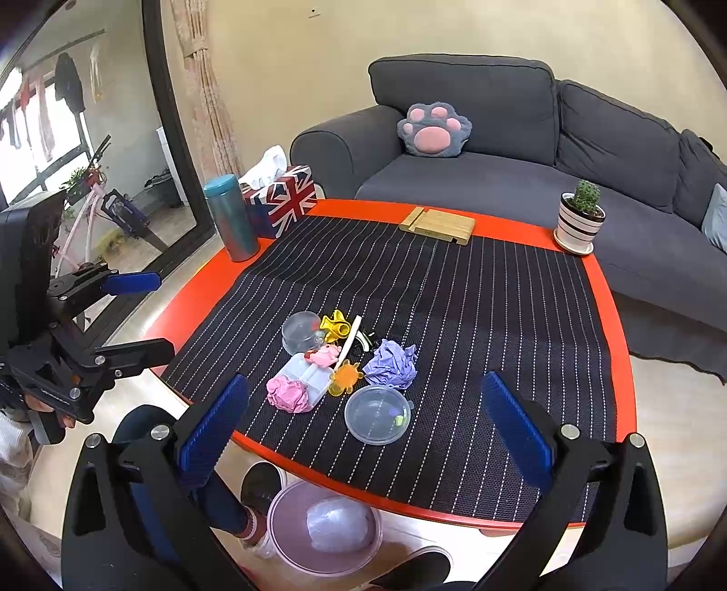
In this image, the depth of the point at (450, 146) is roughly 88.8 cm.
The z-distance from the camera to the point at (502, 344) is 30.2 cm.
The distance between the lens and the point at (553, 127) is 77.0 cm.
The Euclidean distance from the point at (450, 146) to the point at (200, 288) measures 92.5 cm.
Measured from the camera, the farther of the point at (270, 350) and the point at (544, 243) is the point at (544, 243).
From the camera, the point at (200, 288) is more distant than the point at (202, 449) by 38.5 cm.
